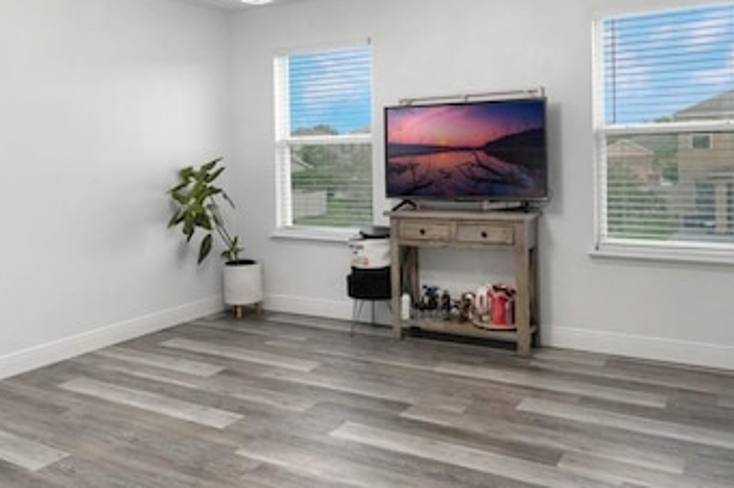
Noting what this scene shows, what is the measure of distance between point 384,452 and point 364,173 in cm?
275

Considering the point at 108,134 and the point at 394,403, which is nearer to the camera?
the point at 394,403

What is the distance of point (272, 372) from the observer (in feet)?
14.5

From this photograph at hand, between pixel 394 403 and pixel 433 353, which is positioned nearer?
pixel 394 403

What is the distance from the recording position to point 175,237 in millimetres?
5544

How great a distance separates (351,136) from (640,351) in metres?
2.48

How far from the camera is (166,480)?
3.01m

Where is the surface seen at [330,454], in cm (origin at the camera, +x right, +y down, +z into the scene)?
(-17, 90, 327)

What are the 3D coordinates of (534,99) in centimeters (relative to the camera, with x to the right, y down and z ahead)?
(105, -92, 469)

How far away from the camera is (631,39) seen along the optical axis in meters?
4.55

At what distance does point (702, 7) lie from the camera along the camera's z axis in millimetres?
4329

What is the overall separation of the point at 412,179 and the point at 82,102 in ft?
7.52

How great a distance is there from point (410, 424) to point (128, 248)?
257cm

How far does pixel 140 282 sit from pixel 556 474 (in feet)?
10.8

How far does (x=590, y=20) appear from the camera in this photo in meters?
4.60

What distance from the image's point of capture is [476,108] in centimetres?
487

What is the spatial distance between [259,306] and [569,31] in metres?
3.17

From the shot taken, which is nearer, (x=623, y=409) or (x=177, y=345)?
(x=623, y=409)

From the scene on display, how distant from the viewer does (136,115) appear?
5153 mm

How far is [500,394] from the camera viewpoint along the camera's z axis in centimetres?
403

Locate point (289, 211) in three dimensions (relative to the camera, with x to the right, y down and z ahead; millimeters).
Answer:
(-641, -271, 6002)
